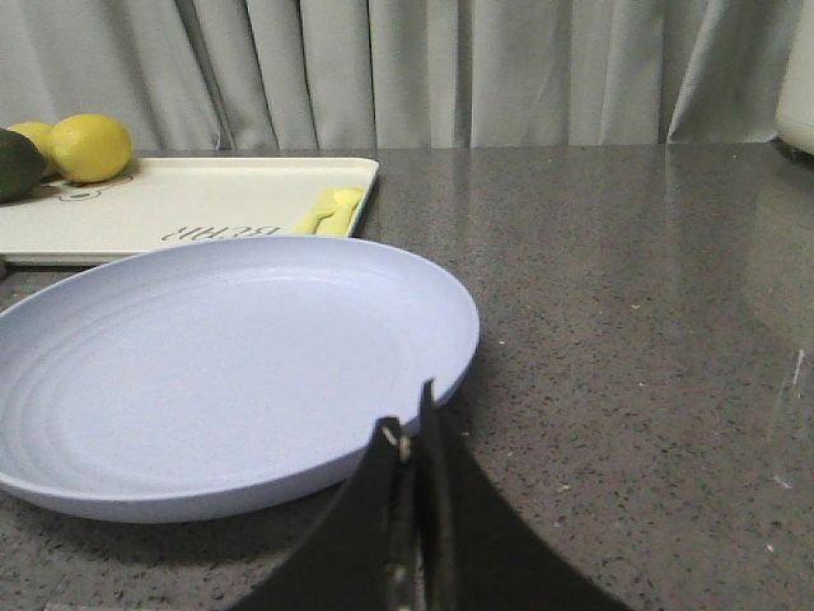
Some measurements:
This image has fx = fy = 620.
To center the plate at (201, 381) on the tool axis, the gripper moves 0.098 meters to the left and 0.072 meters down.
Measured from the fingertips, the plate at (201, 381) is 0.202 meters away.
